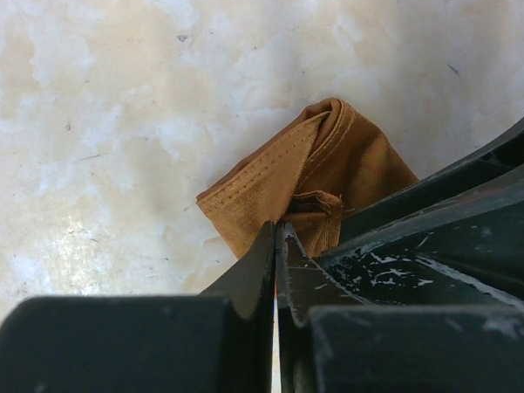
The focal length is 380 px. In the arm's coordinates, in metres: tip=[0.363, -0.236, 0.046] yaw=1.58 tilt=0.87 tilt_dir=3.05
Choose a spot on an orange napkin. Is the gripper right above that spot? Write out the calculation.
Orange napkin: at (329, 166)
Where the gripper would land: (270, 224)
Offset right in the image ~ 0.025 m
Offset up in the image ~ 0.027 m
Image right, in the arm's axes = (cos(yaw), sin(yaw)) = (cos(1.58), sin(1.58)) = (-0.009, 1.000)
Image up, in the arm's axes = (-sin(yaw), cos(yaw)) = (-1.000, -0.009)
Move = offset right * image right + offset up * image up = 0.025 * (-0.009, 1.000) + 0.027 * (-1.000, -0.009) = (-0.027, 0.025) m
Target = tip + move = (0.363, -0.236) + (-0.027, 0.025) = (0.336, -0.211) m
Length of the move = sqrt((-0.027)**2 + 0.025**2) = 0.037 m
Lined up (within 0.02 m)? 0.037 >= 0.02, so no
